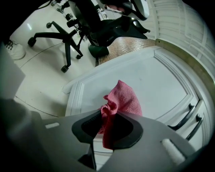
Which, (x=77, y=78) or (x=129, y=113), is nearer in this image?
(x=129, y=113)

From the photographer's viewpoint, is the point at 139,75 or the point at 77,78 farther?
the point at 77,78

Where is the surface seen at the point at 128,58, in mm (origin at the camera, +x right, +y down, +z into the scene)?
(92, -118, 203)

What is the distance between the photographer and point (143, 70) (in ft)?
0.476

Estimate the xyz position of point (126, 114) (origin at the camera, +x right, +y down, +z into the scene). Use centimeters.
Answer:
(3.4, 5.3, 8.2)

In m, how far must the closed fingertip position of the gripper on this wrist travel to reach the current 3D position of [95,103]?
0.054

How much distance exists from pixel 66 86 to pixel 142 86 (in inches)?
17.17

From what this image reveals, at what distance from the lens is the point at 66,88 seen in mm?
302

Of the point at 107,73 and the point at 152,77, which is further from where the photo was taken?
the point at 107,73

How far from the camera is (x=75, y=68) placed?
0.546 m

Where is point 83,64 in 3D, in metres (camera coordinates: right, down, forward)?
(-0.415, -0.347, 0.756)

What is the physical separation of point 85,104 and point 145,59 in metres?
0.288

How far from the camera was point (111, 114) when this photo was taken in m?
0.093

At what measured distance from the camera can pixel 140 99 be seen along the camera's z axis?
0.345 feet

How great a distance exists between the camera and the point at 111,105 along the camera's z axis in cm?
10.5

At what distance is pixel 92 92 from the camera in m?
0.181

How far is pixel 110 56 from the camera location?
1.359 metres

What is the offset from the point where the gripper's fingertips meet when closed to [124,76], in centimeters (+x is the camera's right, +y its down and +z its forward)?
(6.1, -8.0, 5.5)

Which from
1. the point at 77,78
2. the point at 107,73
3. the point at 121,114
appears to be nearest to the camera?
the point at 121,114

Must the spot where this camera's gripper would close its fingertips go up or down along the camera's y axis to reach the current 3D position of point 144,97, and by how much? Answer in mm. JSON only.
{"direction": "up", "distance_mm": 23}

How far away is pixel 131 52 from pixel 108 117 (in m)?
0.298

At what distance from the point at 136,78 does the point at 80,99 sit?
8.36 inches

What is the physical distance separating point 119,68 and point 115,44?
2.539 m

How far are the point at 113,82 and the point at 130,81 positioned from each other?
0.174 feet

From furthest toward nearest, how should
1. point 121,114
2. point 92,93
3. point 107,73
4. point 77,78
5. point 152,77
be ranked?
point 77,78 → point 107,73 → point 92,93 → point 152,77 → point 121,114

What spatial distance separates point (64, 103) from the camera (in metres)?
0.299

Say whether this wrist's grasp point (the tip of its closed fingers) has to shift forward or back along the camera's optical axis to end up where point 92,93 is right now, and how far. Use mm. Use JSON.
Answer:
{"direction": "forward", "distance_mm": 70}
